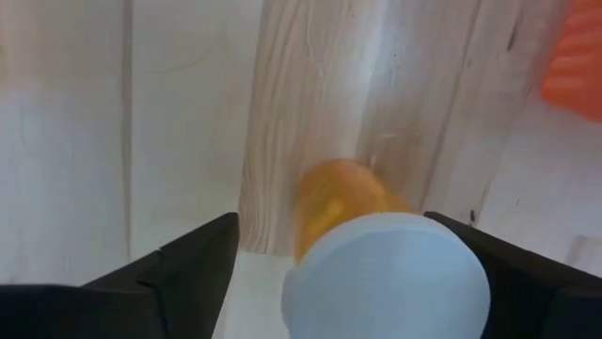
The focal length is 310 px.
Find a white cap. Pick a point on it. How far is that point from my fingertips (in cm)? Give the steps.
Where the fingertips would meet: pixel (332, 223), depth ≈ 10.9 cm
White cap: pixel (388, 281), depth ≈ 6.2 cm
Forward = object depth - fingertip depth = 6.2 - 10.9 = -4.7 cm
Right of the fingertips ≈ 0.7 cm
Down from the fingertips ≈ 0.4 cm
Straight-line distance = √(forward² + right² + down²) = √((-4.7)² + 0.7² + 0.4²) = 4.8 cm
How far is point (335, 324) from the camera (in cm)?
6.4
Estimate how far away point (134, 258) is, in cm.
13.1
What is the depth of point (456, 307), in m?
0.065
